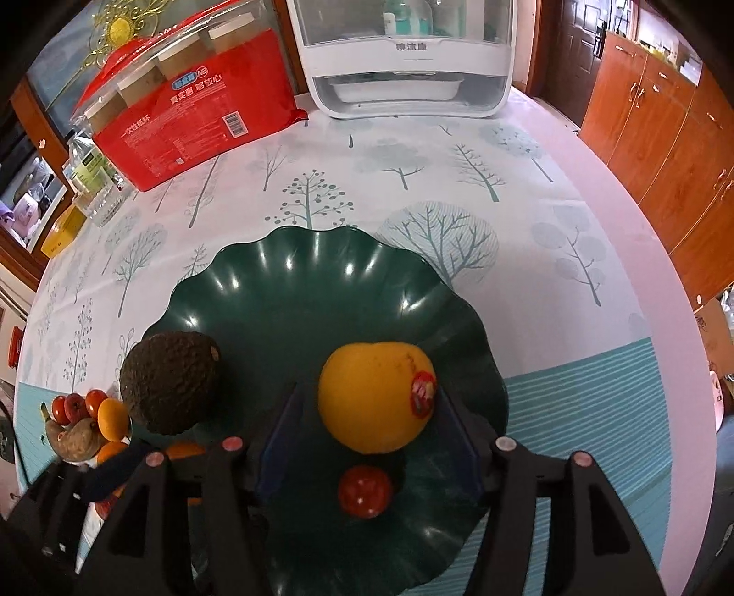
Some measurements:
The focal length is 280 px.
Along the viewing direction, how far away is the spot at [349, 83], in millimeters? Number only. 248
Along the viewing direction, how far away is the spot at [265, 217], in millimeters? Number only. 229
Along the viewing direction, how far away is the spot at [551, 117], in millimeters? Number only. 285
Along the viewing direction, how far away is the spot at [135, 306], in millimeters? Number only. 210
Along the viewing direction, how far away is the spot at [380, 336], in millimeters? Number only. 160
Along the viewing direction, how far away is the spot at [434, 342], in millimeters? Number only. 147
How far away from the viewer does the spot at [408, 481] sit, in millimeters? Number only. 124
